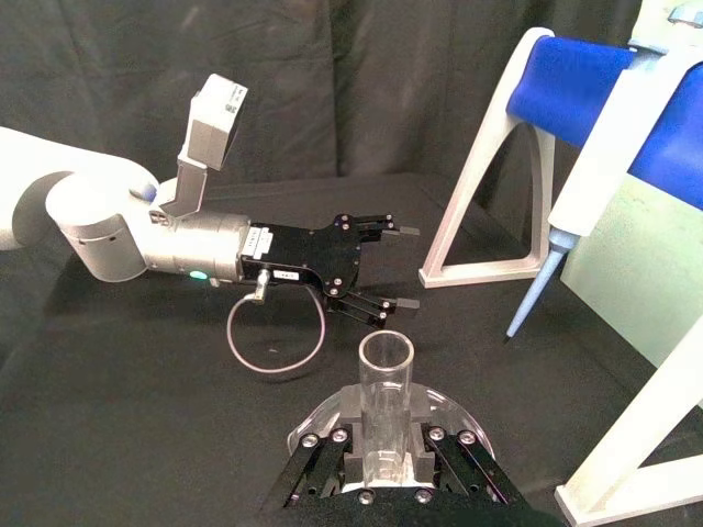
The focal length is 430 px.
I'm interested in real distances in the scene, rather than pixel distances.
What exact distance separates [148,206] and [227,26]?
0.42 meters

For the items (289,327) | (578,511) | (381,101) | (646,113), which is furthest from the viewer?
(381,101)

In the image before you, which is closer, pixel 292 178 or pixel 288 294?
pixel 288 294

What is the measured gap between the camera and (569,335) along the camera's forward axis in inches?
17.78

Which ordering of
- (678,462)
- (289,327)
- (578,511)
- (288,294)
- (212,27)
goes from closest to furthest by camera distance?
(578,511), (678,462), (289,327), (288,294), (212,27)

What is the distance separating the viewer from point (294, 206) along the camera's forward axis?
2.309 ft

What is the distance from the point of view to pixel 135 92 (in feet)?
2.18

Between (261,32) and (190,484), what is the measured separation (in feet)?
2.00

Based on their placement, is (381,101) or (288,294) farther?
(381,101)

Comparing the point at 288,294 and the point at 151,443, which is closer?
the point at 151,443

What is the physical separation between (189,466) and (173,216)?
0.620ft

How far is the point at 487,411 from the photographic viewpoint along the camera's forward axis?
1.236 feet

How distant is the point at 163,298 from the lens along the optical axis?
48.9 cm

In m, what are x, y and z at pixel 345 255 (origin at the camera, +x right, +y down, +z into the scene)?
(-0.004, -0.008, 0.362)

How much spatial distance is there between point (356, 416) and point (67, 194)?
0.30 m

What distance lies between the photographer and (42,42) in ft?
2.01

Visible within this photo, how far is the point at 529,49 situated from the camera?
0.39 m

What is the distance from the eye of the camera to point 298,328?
44.9 cm

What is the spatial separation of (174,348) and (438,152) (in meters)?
0.59

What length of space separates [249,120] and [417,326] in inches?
18.23

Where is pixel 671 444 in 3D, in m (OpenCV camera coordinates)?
(0.260, 0.146, 0.347)

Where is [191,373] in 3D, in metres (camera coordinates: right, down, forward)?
(-0.146, 0.101, 0.396)

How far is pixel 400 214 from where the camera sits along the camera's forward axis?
2.248ft
